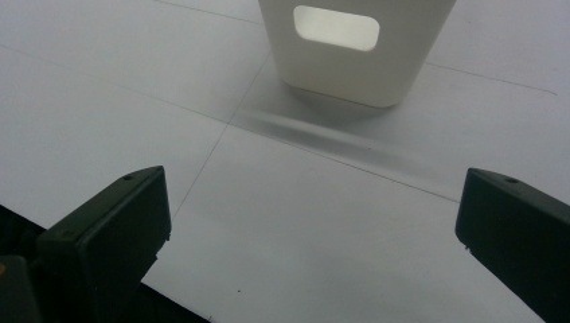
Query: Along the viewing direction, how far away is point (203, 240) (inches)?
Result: 6.7 in.
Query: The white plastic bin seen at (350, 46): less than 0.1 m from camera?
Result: No.
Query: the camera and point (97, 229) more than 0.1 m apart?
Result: No.
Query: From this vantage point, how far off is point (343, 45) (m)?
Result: 0.145 m.
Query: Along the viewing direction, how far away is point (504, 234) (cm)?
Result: 7.1 cm.
